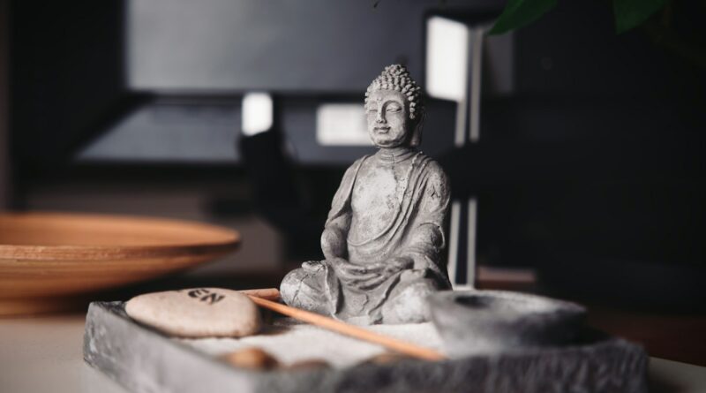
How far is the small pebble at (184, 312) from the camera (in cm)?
37.3
